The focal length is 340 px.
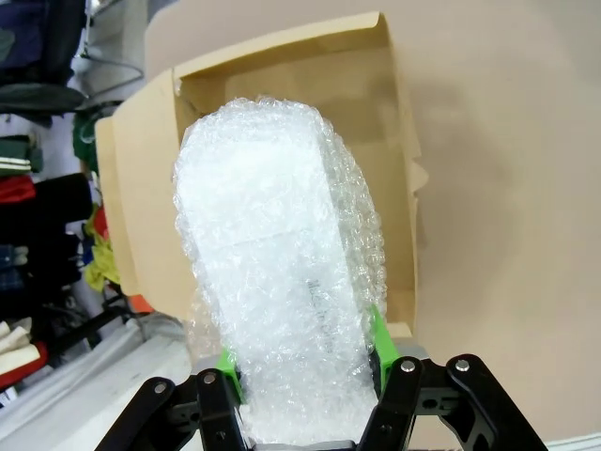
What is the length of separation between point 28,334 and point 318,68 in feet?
4.458

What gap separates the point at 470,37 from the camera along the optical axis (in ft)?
0.828

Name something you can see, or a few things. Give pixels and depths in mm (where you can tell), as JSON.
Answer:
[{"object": "held wrapped clock", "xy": [283, 272], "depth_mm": 105}, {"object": "box", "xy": [399, 179]}]

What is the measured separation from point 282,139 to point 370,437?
0.086 metres

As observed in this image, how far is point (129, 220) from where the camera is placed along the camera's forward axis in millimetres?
365

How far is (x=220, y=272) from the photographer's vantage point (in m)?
0.105

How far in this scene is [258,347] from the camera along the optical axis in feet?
0.367

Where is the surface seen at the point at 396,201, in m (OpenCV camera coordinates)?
(0.088, -0.028, 0.312)

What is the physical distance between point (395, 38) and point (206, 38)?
211 mm

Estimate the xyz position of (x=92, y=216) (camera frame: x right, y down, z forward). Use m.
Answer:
(-0.984, -0.068, 1.382)

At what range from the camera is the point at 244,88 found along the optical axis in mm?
329

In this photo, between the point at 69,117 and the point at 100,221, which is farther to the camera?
the point at 69,117

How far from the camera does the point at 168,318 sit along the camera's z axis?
169.0 centimetres

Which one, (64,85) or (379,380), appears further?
(64,85)

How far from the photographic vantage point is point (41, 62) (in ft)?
3.811

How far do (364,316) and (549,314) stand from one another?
292 mm

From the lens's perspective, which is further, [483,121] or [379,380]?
[483,121]

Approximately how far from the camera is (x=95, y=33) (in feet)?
4.913
